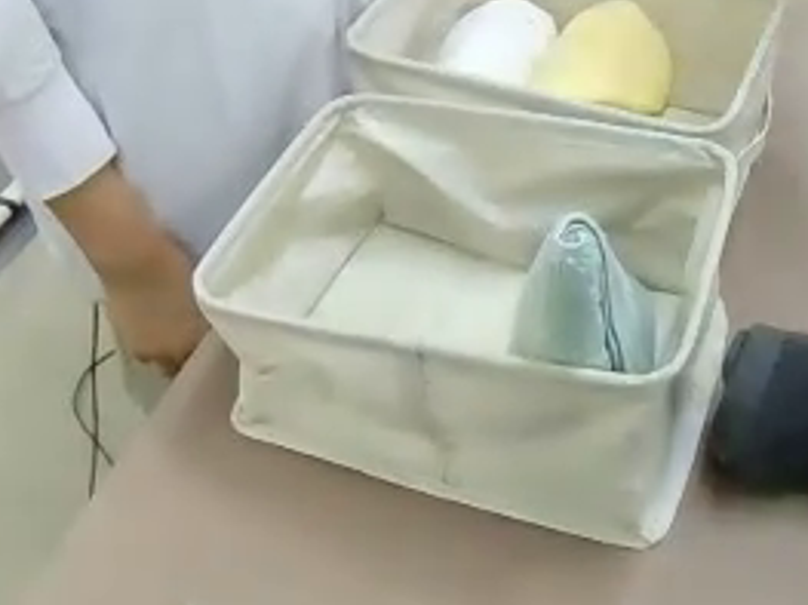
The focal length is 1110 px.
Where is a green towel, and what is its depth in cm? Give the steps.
Pixel: (582, 308)
Edge pixels: (581, 367), (600, 227)
Size in the image = sqrt((600 - 581)^2 + (367 - 227)^2) = 141 px
Physical size ≈ 7.4 cm
Distance from the camera = focal length * physical size / size in the image = 1110 * 7.4 / 141 = 58.3 cm
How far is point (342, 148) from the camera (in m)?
0.75
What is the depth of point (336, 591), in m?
0.61
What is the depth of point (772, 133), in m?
0.91
